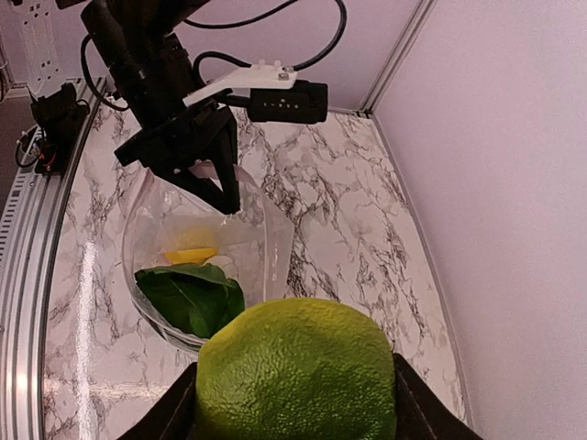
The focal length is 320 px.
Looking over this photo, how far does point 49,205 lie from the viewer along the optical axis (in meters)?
0.46

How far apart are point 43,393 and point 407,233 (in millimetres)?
724

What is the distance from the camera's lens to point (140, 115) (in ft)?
0.66

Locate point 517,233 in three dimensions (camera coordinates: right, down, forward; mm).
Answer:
(392, 26, 437)

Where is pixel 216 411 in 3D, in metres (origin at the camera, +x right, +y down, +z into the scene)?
(-0.017, 0.047, 0.066)

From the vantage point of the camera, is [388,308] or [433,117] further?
[433,117]

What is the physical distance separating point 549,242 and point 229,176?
0.48 metres

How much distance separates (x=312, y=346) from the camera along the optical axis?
72 mm

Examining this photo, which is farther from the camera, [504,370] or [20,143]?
[20,143]

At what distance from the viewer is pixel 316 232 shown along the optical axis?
582 mm

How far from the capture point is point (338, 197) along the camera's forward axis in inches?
25.25

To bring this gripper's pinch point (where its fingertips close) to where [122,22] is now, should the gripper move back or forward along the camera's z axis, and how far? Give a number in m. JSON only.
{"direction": "forward", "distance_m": 0.053}

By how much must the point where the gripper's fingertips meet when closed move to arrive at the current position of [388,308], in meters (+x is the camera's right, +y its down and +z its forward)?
(0.183, 0.112, 0.441)

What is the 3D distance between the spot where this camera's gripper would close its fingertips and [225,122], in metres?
0.19

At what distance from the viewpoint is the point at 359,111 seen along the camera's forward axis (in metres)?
0.88

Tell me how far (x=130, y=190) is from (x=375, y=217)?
48.3 cm

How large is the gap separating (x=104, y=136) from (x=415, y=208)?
70.3 centimetres

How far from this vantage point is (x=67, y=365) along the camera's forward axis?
0.35m

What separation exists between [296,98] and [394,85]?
2.312 feet

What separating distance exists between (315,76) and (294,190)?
1.202ft

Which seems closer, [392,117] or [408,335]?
[408,335]

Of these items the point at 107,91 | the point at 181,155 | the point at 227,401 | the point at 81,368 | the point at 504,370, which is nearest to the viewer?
the point at 227,401

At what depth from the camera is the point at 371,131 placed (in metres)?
0.80

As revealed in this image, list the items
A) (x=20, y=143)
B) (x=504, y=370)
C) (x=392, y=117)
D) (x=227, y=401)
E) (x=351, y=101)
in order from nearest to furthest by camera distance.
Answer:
(x=227, y=401) → (x=504, y=370) → (x=20, y=143) → (x=392, y=117) → (x=351, y=101)

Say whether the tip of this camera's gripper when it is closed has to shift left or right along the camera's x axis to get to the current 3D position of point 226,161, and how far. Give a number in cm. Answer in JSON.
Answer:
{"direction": "left", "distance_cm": 4.6}

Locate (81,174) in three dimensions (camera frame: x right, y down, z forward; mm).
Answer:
(-389, -82, 510)

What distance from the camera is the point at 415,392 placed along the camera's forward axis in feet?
0.22
